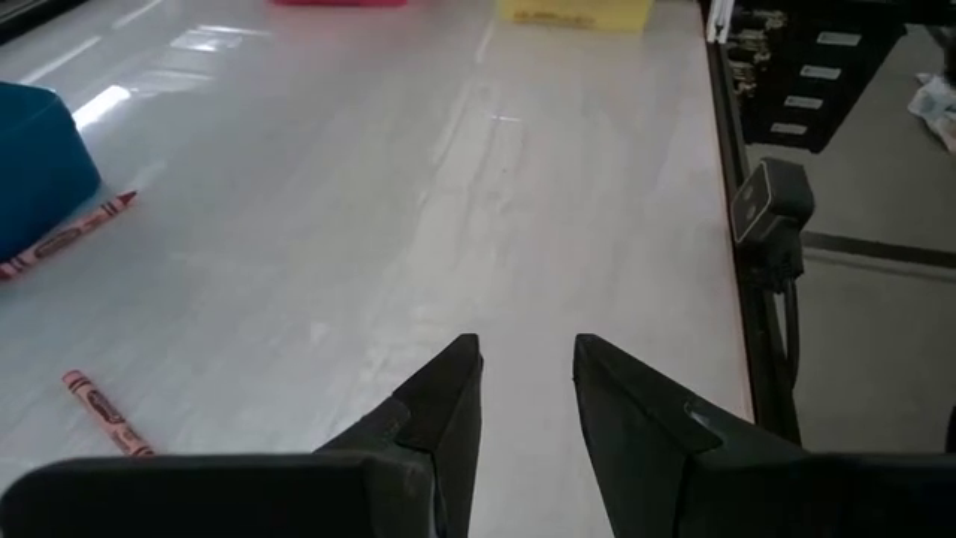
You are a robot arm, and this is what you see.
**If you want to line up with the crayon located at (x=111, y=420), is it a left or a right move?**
Left

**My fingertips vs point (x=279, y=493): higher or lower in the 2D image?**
Higher

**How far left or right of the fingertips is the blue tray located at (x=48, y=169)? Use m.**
0.301 m left

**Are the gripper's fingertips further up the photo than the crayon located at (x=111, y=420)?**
Yes

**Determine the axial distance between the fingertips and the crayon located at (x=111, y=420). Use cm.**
About 10.1 cm

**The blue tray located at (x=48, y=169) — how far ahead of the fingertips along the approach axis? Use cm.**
About 22.7 cm

